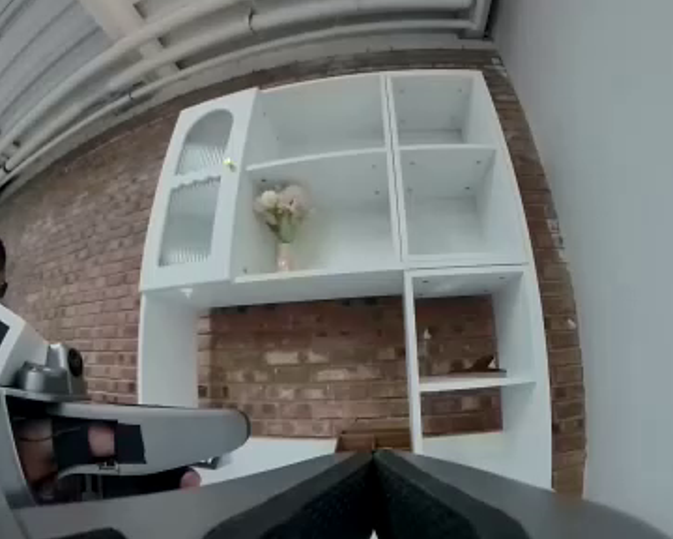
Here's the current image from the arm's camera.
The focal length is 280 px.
Roughly how far is point (176, 319) from point (470, 354) in the actual scene (centimetres)? Tell me briefly. approx 92 centimetres
Estimate depth: point (176, 319). Measure in centimetres. Tell me briefly. About 82 centimetres.
depth from camera for point (367, 81)
Measure in centimetres. Tell me briefly. Its depth is about 82 centimetres.
Which is nearest the camera out of point (602, 341) and point (541, 349)? Tell me briefly. It's point (541, 349).
Roughly how far is point (541, 349) from point (367, 81) in the actual scene (centimetres)? Tell me briefly. Roughly 89 centimetres in a straight line.
Tell me how far into the scene point (604, 478) sits, measured from the camera. Measure in centimetres. Tell me briefly. About 48 centimetres from the camera.
